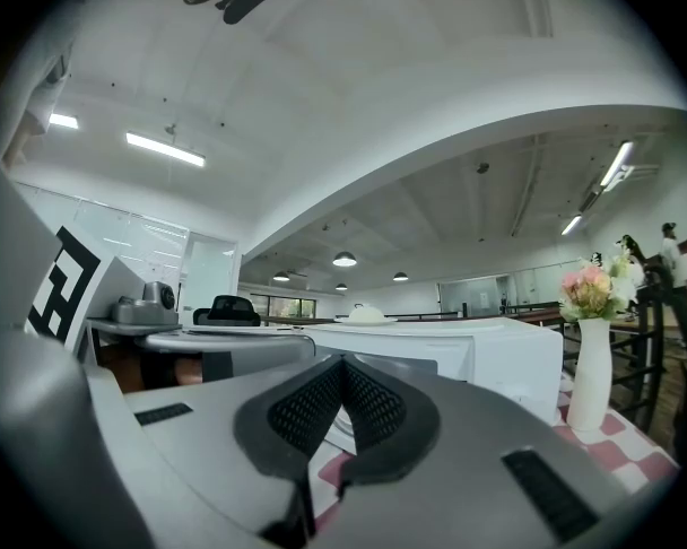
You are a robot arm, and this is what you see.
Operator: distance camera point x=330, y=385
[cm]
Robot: approx. 8.9 centimeters
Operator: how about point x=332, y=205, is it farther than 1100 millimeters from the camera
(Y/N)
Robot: Y
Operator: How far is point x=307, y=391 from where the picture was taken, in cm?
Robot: approx. 7.1 centimeters
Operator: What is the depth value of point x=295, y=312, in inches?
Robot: approx. 203.7 inches
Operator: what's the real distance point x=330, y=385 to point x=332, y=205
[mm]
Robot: approx. 1789 millimeters
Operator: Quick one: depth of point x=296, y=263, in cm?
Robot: approx. 533.5 centimeters
